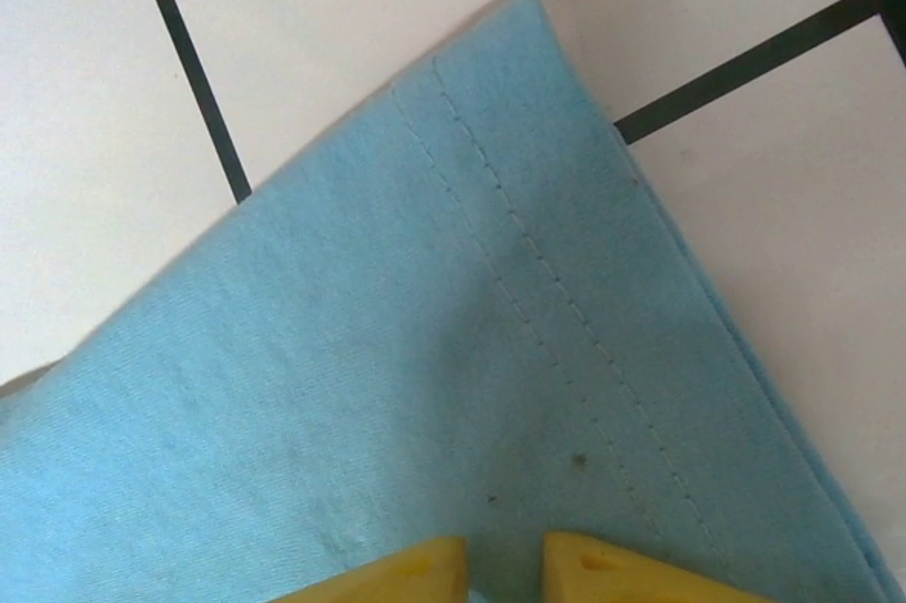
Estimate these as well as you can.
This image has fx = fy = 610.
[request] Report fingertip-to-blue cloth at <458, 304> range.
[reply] 4.1 centimetres.
